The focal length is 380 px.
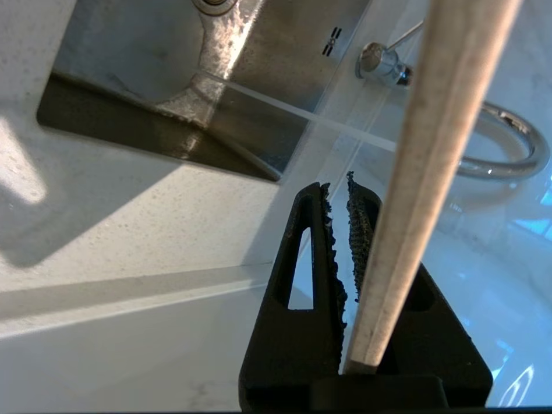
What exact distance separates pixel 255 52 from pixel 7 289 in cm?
55.8

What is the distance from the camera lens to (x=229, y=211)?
1.845 feet

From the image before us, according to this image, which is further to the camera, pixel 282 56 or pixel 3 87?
pixel 282 56

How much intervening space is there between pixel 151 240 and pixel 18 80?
22.8cm

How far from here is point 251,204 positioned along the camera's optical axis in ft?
1.952

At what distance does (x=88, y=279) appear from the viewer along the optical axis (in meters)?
0.428

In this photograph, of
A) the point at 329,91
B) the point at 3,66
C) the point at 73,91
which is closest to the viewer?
the point at 3,66

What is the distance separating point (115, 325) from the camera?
1.330ft

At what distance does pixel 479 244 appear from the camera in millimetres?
511

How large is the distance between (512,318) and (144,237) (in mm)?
493

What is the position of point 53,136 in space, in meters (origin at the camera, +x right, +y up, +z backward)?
(-0.189, 0.060, -0.332)

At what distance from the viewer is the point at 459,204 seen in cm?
52.6

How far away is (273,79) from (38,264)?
0.499 m

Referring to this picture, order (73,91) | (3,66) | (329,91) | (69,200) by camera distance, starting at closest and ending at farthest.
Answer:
(3,66)
(69,200)
(73,91)
(329,91)

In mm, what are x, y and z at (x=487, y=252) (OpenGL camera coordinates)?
(297, -64, -506)

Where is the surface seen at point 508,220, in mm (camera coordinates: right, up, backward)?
(322, -19, -495)

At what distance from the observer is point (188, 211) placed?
0.498m

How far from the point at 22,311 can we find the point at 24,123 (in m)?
0.169

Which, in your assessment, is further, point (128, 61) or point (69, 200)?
point (128, 61)

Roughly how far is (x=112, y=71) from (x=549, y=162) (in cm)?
62.5

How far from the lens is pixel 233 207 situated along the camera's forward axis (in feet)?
1.860

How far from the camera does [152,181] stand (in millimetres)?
434
